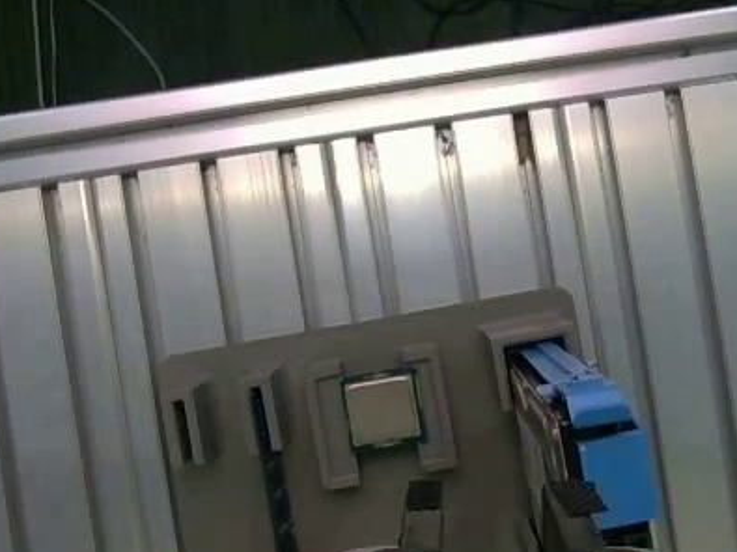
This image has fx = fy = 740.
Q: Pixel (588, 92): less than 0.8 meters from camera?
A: yep
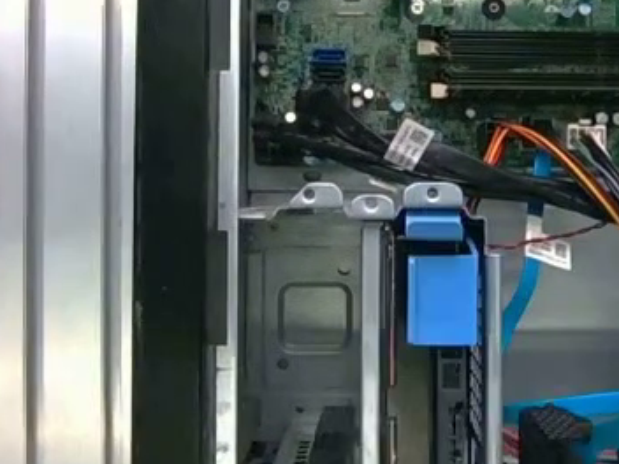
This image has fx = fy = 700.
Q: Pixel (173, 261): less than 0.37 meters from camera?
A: yep
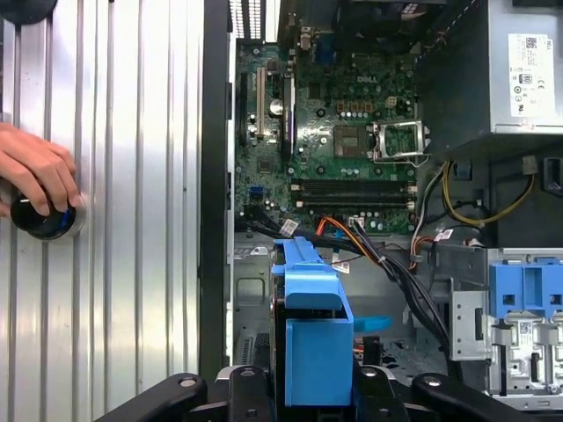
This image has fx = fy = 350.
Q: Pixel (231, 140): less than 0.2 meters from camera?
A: nope
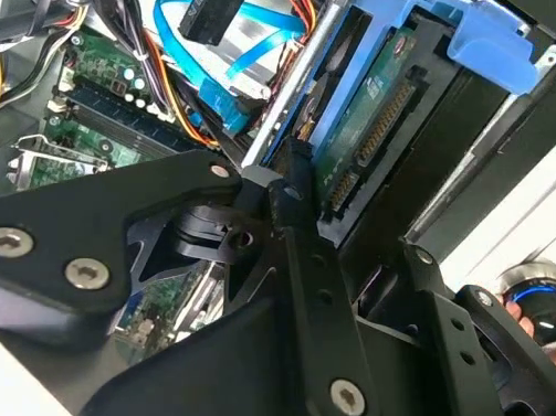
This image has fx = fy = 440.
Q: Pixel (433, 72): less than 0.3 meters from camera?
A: yep
